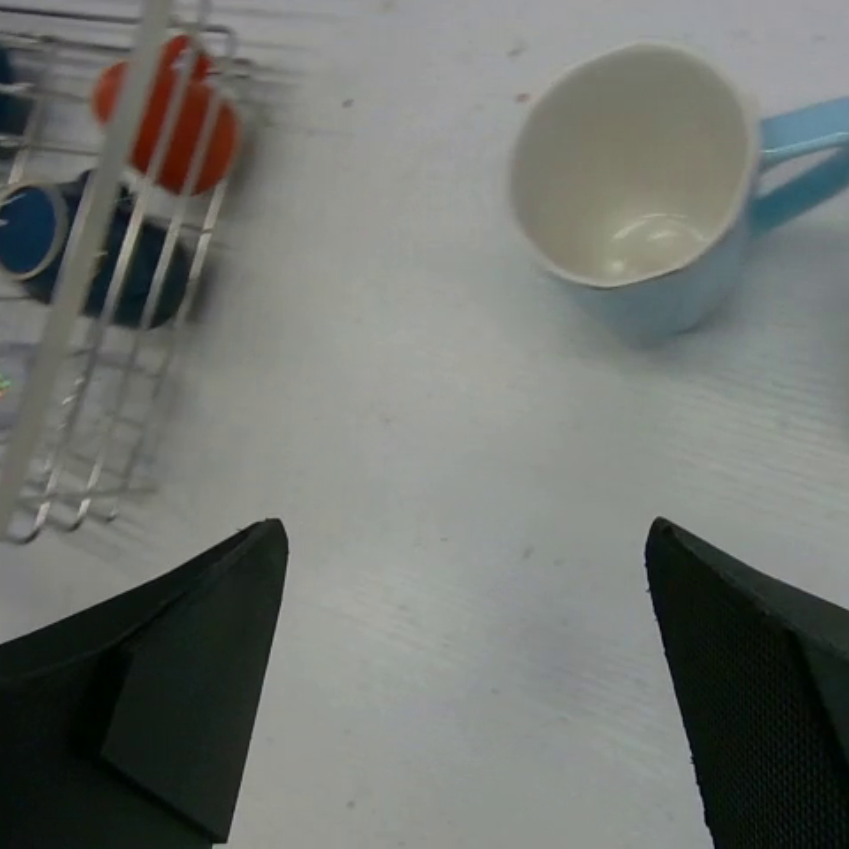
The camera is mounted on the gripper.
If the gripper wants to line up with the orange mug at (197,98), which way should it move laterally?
left

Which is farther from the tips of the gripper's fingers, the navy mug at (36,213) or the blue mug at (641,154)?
navy mug

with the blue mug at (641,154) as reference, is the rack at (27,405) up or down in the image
down

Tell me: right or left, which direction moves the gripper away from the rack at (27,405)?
right

